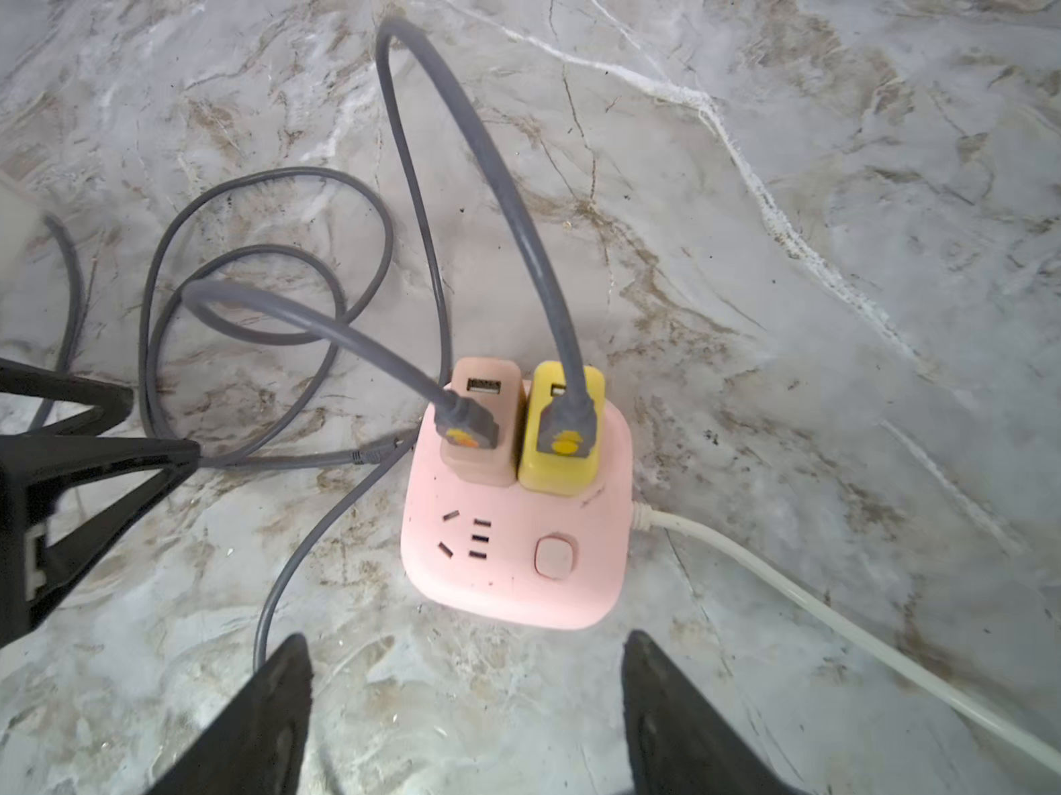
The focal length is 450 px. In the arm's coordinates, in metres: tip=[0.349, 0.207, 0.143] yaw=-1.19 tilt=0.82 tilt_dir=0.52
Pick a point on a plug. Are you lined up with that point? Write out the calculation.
Plug: pixel (487, 378)
Going straight down, the gripper lands at: (502, 617)
Offset right in the image ≈ -0.002 m
Offset up in the image ≈ 0.079 m
Image right, in the arm's axes = (cos(yaw), sin(yaw)) = (cos(-1.19), sin(-1.19)) = (0.372, -0.928)
Image up, in the arm's axes = (-sin(yaw), cos(yaw)) = (0.928, 0.372)
Move = offset right × image right + offset up × image up = -0.002 × (0.372, -0.928) + 0.079 × (0.928, 0.372) = (0.073, 0.031) m
Goal = tip + move = (0.349, 0.207) + (0.073, 0.031) = (0.422, 0.238) m
Distance to move = √(0.073² + 0.031²) = 0.079 m
Lined up (within 0.02 m)? 0.079 ≥ 0.02, so no
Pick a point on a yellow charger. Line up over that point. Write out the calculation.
Yellow charger: pixel (559, 473)
Going straight down, the gripper lands at: (502, 617)
Offset right in the image ≈ 0.023 m
Offset up in the image ≈ 0.046 m
Image right, in the arm's axes = (cos(yaw), sin(yaw)) = (cos(-1.19), sin(-1.19)) = (0.372, -0.928)
Image up, in the arm's axes = (-sin(yaw), cos(yaw)) = (0.928, 0.372)
Move = offset right × image right + offset up × image up = 0.023 × (0.372, -0.928) + 0.046 × (0.928, 0.372) = (0.051, -0.004) m
Goal = tip + move = (0.349, 0.207) + (0.051, -0.004) = (0.400, 0.203) m
Distance to move = √(0.051² + (-0.004)²) = 0.051 m
Lined up already (within 0.02 m)? 0.051 ≥ 0.02, so no
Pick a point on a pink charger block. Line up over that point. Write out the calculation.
Pink charger block: pixel (514, 555)
Going straight down, the gripper lands at: (502, 617)
Offset right in the image ≈ 0.005 m
Offset up in the image ≈ 0.023 m
Image right, in the arm's axes = (cos(yaw), sin(yaw)) = (cos(-1.19), sin(-1.19)) = (0.372, -0.928)
Image up, in the arm's axes = (-sin(yaw), cos(yaw)) = (0.928, 0.372)
Move = offset right × image right + offset up × image up = 0.005 × (0.372, -0.928) + 0.023 × (0.928, 0.372) = (0.023, 0.004) m
Goal = tip + move = (0.349, 0.207) + (0.023, 0.004) = (0.372, 0.211) m
Distance to move = √(0.023² + 0.004²) = 0.023 m
Lined up already (within 0.02 m)? 0.023 ≥ 0.02, so no
